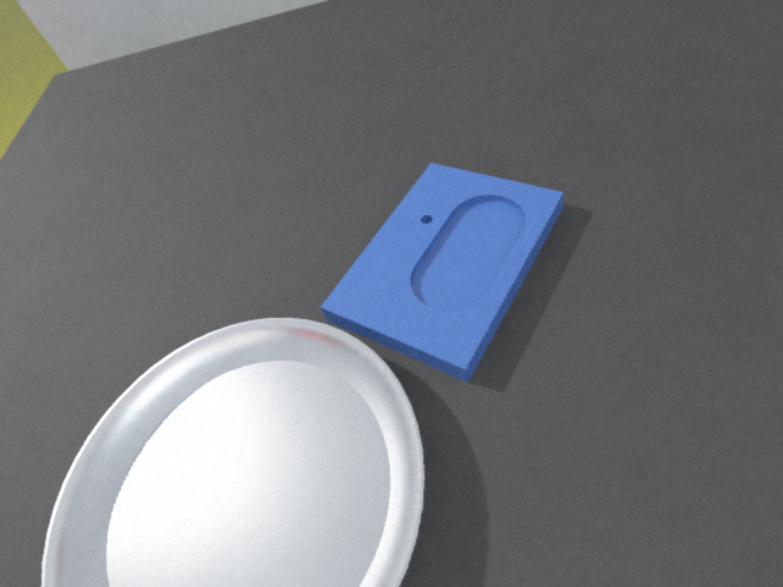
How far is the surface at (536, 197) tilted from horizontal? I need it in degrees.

0°.

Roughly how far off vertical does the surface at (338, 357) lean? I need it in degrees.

56°.

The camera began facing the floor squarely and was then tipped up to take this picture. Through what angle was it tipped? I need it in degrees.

39°.

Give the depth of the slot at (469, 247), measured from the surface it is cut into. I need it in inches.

0.2 in.

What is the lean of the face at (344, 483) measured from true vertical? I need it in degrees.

90°.

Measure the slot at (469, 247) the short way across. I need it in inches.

1.9 in.

